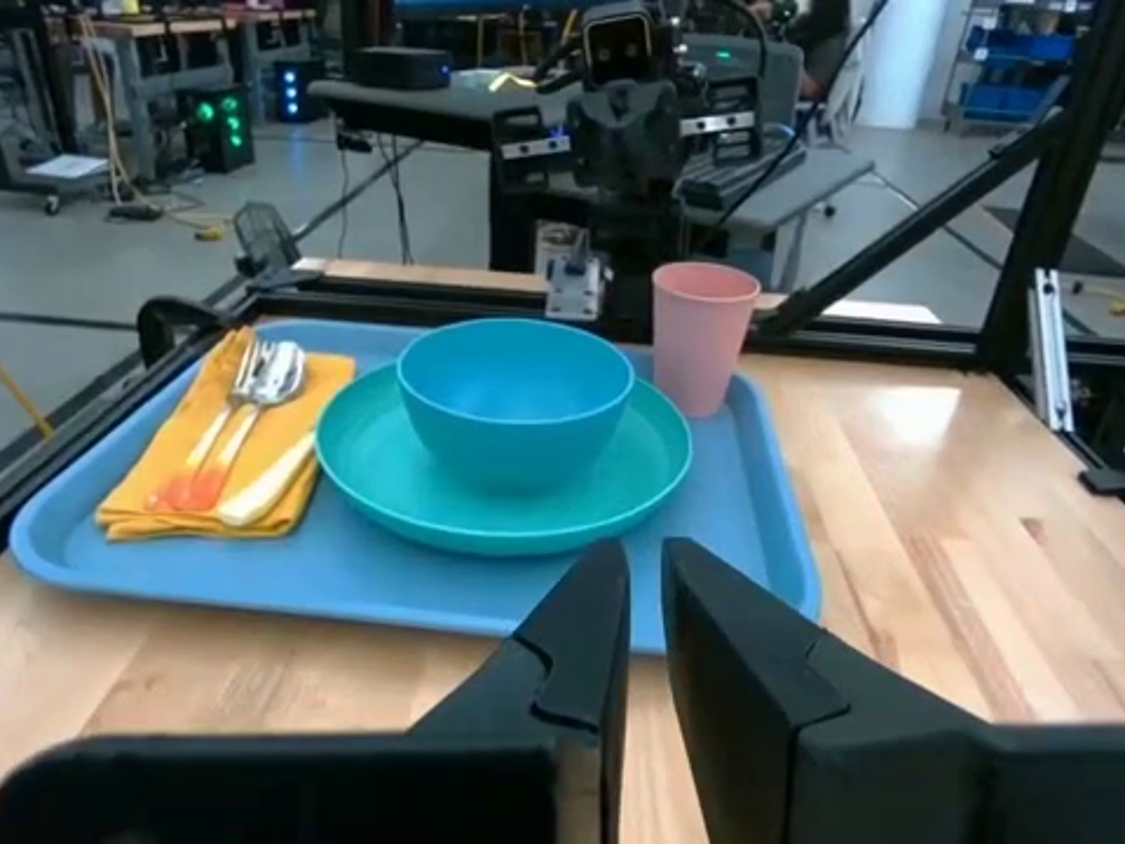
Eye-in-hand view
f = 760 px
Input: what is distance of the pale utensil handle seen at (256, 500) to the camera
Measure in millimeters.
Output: The z-distance from the camera to the pale utensil handle seen at (256, 500) is 450mm.
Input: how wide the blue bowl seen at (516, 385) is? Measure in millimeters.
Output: To fit around the blue bowl seen at (516, 385), the fingers should spread 127mm.
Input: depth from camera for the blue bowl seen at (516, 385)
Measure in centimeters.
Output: The camera sees the blue bowl seen at (516, 385) at a depth of 53.0cm.
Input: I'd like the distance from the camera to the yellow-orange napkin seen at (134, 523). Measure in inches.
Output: The distance between the lens and the yellow-orange napkin seen at (134, 523) is 17.1in.
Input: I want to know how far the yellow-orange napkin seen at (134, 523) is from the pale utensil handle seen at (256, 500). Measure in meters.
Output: Taking depth into account, the yellow-orange napkin seen at (134, 523) and the pale utensil handle seen at (256, 500) are 0.068m apart.
